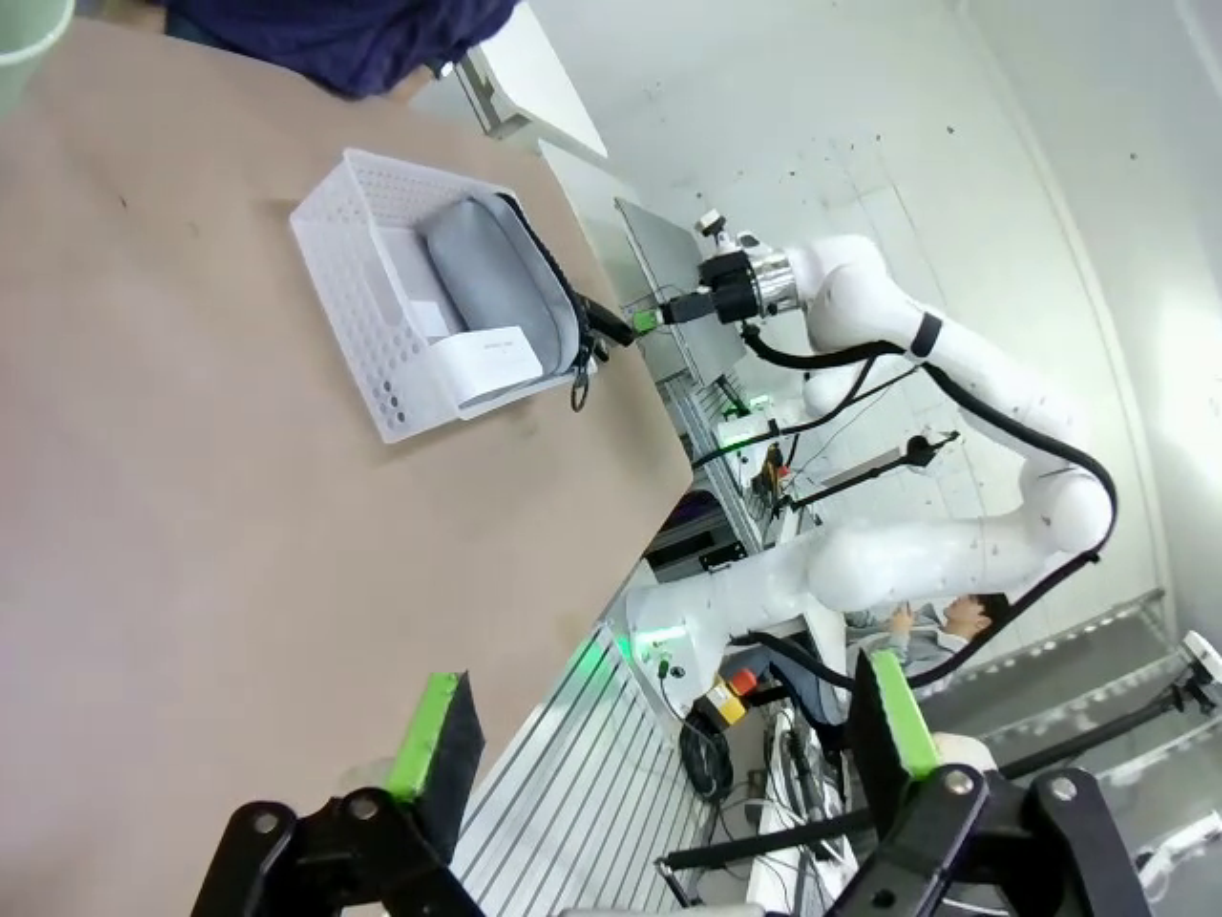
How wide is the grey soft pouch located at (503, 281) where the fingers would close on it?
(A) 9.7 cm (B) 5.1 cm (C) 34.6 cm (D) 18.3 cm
A
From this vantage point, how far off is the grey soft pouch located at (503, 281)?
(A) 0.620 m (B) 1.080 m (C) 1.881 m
A
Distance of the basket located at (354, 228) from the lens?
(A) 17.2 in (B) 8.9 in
A
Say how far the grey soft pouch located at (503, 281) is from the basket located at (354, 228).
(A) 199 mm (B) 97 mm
A
